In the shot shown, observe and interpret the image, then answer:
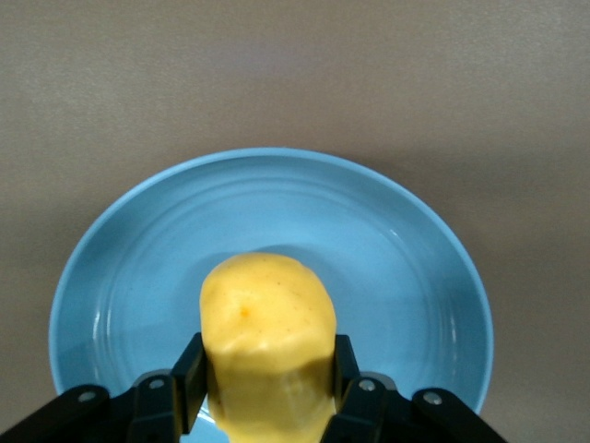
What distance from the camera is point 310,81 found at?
0.152 m

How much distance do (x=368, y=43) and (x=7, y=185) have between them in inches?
6.80

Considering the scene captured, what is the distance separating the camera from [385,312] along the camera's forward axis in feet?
0.567

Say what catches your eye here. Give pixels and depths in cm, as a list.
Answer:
- plate (387,240): 16.2 cm
- potato (265,315): 13.4 cm

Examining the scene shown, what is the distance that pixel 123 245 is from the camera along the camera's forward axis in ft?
0.518

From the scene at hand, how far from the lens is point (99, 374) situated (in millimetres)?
172

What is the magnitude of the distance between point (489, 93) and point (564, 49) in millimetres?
34

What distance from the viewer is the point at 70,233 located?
6.59 inches

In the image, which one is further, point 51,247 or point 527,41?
point 51,247

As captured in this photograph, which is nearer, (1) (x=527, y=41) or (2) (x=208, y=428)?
(1) (x=527, y=41)

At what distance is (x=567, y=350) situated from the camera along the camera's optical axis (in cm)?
18.1

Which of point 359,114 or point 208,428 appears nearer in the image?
point 359,114

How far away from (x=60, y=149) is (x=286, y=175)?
102 millimetres

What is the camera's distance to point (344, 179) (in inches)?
5.94

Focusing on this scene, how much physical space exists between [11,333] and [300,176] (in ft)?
0.548

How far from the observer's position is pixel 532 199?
16.4cm

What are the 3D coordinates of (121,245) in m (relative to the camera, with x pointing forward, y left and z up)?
(0.157, 0.078, -0.010)

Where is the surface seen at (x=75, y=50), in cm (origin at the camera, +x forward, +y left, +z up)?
(14.9, 9.4, 7.3)
